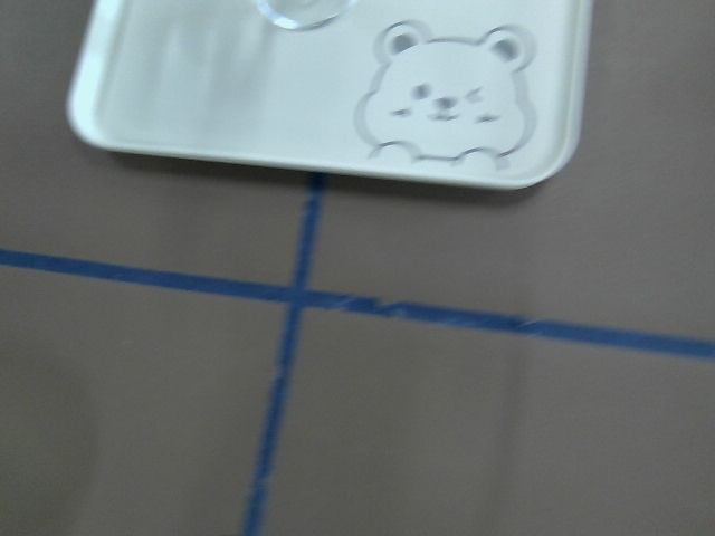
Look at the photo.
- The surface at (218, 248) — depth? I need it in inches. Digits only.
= 12.6
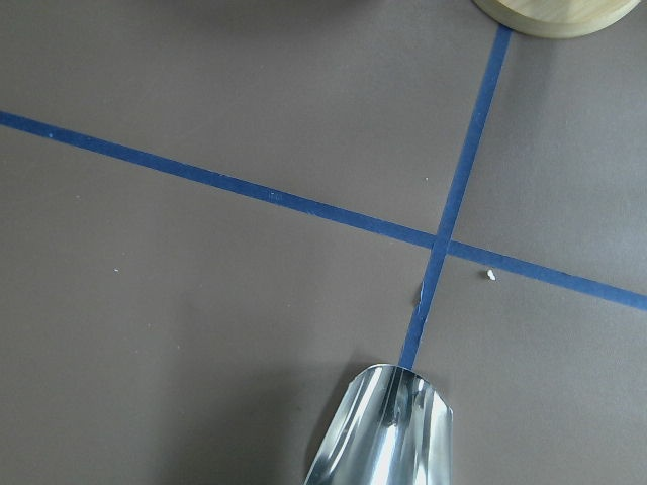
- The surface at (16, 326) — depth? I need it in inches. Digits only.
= 13.2
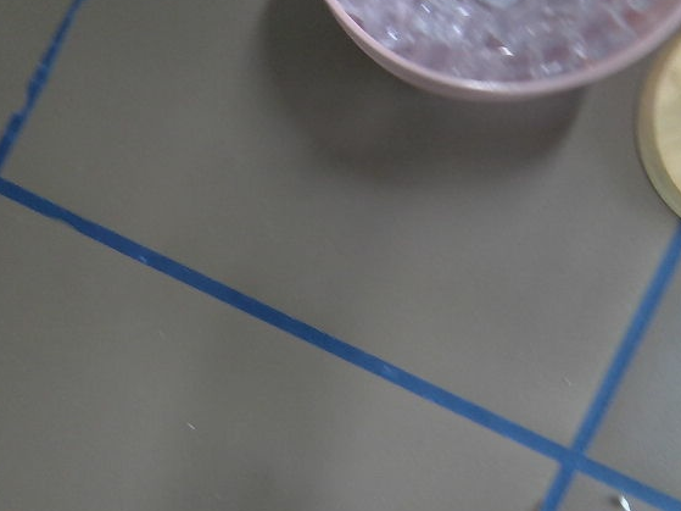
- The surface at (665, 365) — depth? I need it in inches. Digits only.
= 13.3
